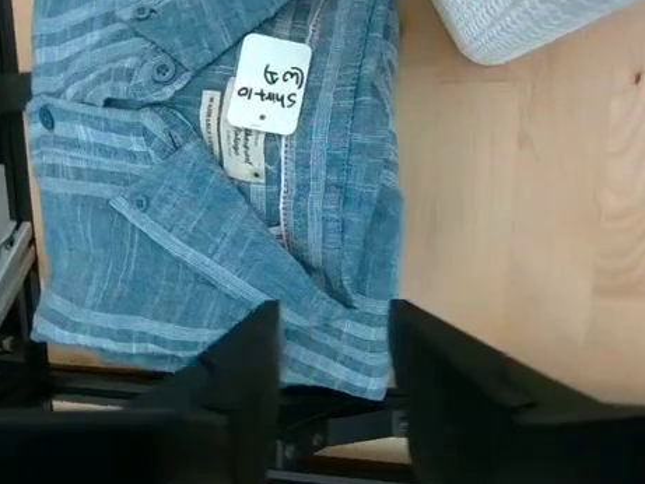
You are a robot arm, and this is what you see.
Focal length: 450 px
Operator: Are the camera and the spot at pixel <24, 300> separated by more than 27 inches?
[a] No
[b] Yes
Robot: a
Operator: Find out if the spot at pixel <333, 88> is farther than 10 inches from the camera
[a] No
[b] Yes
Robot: a
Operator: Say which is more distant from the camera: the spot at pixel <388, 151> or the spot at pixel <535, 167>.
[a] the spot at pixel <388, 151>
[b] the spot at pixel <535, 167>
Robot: b
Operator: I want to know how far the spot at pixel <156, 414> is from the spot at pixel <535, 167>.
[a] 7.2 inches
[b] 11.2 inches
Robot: b
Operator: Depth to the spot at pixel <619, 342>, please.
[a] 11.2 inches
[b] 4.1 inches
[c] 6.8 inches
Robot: a
